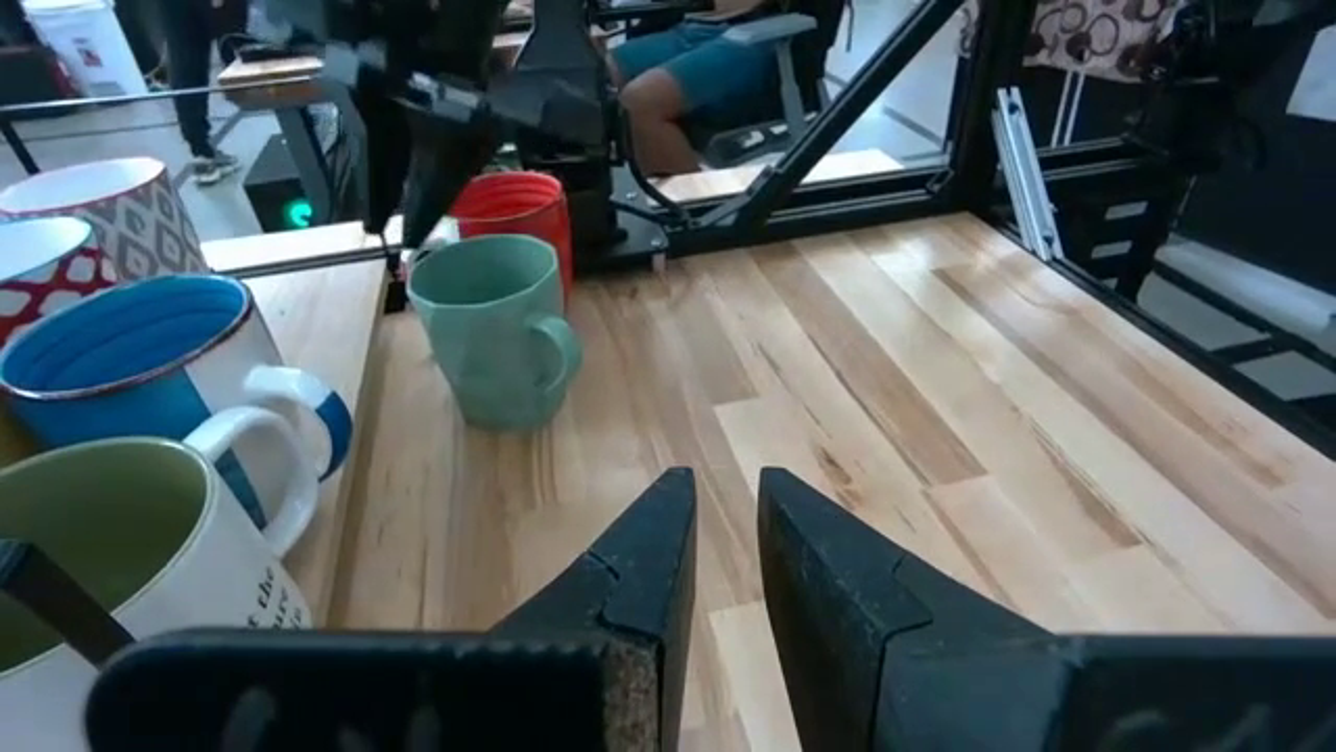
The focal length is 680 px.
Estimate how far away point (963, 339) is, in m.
0.478
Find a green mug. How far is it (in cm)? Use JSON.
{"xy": [485, 280], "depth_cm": 42.9}
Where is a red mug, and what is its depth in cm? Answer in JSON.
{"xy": [57, 270], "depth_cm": 30.9}
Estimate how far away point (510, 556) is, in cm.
34.8
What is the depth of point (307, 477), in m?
0.285
